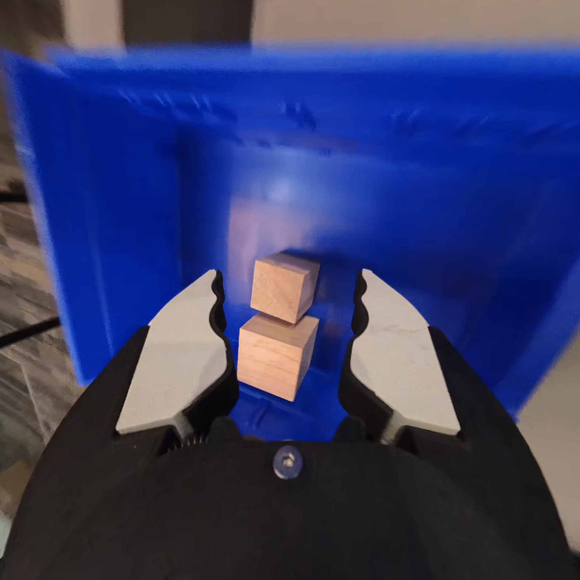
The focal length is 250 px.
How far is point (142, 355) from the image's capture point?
7.6 cm

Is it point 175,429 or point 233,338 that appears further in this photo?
point 233,338

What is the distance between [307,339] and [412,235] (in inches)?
4.04

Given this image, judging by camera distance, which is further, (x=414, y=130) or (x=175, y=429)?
(x=414, y=130)

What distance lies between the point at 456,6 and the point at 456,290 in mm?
156

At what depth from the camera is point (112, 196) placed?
0.178 meters

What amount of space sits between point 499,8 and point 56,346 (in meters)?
2.662

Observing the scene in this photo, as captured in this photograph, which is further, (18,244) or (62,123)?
(18,244)

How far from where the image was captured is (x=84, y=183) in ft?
0.526

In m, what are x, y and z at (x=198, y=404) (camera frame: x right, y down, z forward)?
(-0.023, 0.030, 0.064)

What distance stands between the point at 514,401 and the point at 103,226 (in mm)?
281

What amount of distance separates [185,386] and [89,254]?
16.6cm

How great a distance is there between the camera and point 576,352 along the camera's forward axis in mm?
158

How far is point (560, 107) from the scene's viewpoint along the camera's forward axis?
0.070 m

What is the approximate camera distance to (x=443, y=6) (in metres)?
0.131

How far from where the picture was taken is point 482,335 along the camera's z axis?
166 millimetres

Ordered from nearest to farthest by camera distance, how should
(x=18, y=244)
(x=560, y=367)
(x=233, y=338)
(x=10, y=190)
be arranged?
1. (x=560, y=367)
2. (x=233, y=338)
3. (x=10, y=190)
4. (x=18, y=244)

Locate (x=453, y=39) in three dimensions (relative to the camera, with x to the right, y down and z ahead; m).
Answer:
(0.089, -0.135, 0.133)

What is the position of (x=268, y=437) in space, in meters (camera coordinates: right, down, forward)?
(-0.015, 0.106, 0.177)

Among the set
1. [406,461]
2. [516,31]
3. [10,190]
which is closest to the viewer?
[406,461]

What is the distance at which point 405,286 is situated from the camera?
0.591 ft

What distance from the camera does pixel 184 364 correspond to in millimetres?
73
